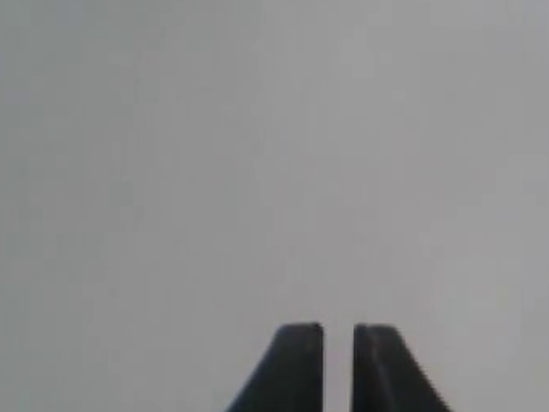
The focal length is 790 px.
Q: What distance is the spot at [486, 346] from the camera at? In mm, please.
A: 726 millimeters
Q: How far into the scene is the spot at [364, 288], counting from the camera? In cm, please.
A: 73.8 centimeters
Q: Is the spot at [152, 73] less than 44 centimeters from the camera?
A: No
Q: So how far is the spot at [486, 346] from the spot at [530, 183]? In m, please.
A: 0.157 meters
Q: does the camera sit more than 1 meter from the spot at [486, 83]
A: No
